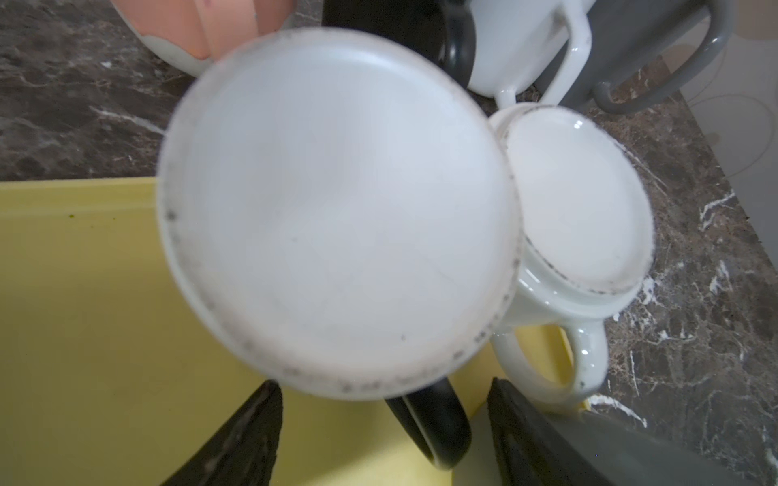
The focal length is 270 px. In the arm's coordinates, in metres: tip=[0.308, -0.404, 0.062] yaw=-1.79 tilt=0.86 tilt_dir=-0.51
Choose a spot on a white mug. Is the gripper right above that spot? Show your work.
White mug: at (336, 211)
Spot straight below the gripper: (383, 401)
Offset right in the image ~ -0.028 m
Offset up in the image ~ 0.037 m
Image right, in the arm's axes = (cos(yaw), sin(yaw)) = (cos(-1.79), sin(-1.79)) = (-0.217, -0.976)
Image up, in the arm's axes = (-sin(yaw), cos(yaw)) = (0.976, -0.217)
Move = offset right * image right + offset up * image up = -0.028 * (-0.217, -0.976) + 0.037 * (0.976, -0.217) = (0.042, 0.019) m
New position = tip + move = (0.308, -0.404) + (0.042, 0.019) = (0.350, -0.385) m
Length of the move = sqrt(0.042**2 + 0.019**2) = 0.046 m
Lined up (within 0.02 m)? 0.046 >= 0.02, so no
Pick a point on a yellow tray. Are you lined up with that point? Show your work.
Yellow tray: at (84, 315)
Spot straight below the gripper: (383, 401)
Offset right in the image ~ -0.113 m
Offset up in the image ~ 0.029 m
Image right, in the arm's axes = (cos(yaw), sin(yaw)) = (cos(-1.79), sin(-1.79)) = (-0.217, -0.976)
Image up, in the arm's axes = (-sin(yaw), cos(yaw)) = (0.976, -0.217)
Move = offset right * image right + offset up * image up = -0.113 * (-0.217, -0.976) + 0.029 * (0.976, -0.217) = (0.053, 0.104) m
New position = tip + move = (0.308, -0.404) + (0.053, 0.104) = (0.361, -0.300) m
Length of the move = sqrt(0.053**2 + 0.104**2) = 0.117 m
Lined up (within 0.02 m)? 0.117 >= 0.02, so no
